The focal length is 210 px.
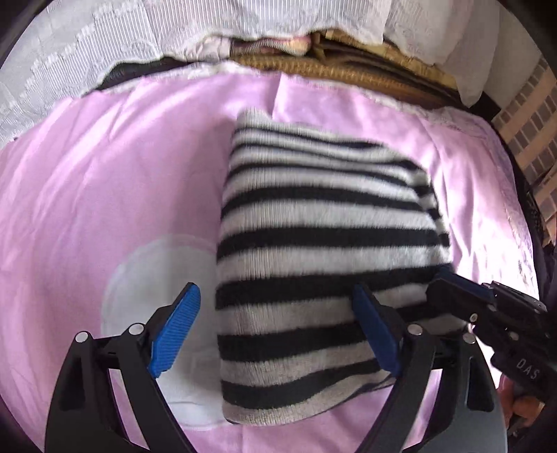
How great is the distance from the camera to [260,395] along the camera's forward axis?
0.288 feet

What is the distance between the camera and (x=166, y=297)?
153 millimetres

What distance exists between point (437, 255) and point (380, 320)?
3.91 inches

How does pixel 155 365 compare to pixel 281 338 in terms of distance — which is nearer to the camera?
pixel 155 365

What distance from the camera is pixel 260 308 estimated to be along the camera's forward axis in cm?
10.6

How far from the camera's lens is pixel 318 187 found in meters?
0.141

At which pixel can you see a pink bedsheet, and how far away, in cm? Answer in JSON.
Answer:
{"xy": [104, 192], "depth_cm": 19.2}

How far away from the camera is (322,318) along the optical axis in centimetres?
11.0

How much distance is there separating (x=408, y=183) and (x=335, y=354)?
0.539 feet

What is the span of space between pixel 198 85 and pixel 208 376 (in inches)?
13.73

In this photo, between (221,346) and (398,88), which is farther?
(398,88)

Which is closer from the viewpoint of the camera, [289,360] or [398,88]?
[289,360]

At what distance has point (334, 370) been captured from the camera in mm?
102

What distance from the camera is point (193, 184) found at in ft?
0.661

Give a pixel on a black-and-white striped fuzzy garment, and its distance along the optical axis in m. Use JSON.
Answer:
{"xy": [313, 244], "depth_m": 0.123}

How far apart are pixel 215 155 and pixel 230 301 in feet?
0.530

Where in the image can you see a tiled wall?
(536, 115)

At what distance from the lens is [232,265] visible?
0.391ft

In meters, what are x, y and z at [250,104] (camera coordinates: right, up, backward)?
(-0.033, 0.161, -0.239)

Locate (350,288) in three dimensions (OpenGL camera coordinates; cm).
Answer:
(4.4, -3.5, -11.9)
